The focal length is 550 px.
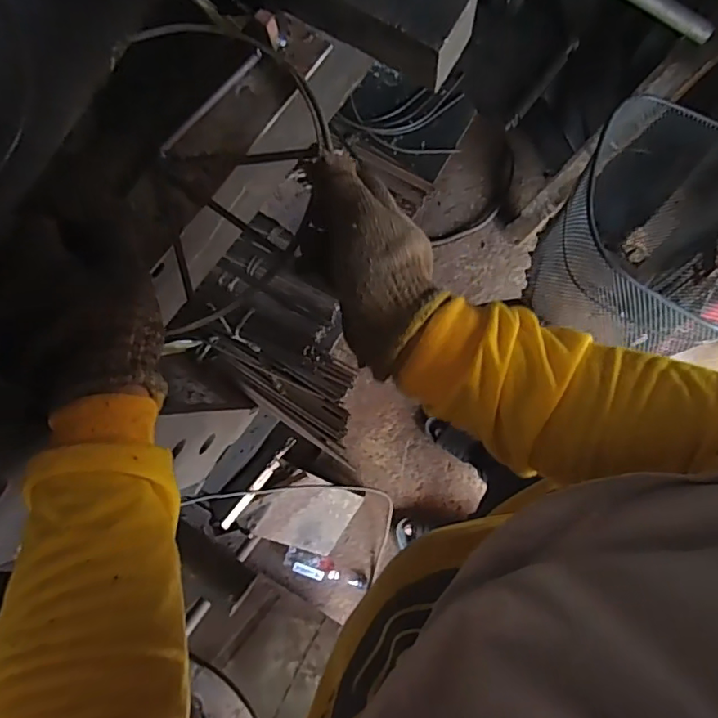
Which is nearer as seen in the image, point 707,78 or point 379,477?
point 707,78

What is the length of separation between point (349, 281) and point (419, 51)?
0.531 feet

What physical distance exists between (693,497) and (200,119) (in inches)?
14.90

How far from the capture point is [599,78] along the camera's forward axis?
3.641ft

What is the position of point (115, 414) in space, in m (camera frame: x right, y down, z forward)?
(-0.138, 0.031, 0.325)

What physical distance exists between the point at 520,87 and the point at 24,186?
78.4cm

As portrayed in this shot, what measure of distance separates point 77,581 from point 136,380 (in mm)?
111

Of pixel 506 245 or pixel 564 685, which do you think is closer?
pixel 564 685

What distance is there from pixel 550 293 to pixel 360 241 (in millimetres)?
550

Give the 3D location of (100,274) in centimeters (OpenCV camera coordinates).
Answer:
(-16.0, -5.3, 35.3)

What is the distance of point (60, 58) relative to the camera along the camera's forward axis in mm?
543

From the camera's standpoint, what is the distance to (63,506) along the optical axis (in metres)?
0.300

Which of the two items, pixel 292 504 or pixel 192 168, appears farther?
pixel 292 504

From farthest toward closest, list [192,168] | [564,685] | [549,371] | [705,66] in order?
1. [705,66]
2. [192,168]
3. [549,371]
4. [564,685]

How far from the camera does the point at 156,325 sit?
14.09 inches

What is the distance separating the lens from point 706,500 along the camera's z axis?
23.5 centimetres

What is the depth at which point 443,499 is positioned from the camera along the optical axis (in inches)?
50.95

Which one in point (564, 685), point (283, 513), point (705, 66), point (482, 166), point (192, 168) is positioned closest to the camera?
point (564, 685)

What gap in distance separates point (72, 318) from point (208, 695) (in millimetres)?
345

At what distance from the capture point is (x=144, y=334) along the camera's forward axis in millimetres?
350

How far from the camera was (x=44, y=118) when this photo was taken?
1.827ft

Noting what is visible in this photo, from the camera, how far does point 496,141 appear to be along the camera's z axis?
124.9cm

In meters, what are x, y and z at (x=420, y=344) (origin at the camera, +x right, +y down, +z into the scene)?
(0.037, -0.009, 0.319)
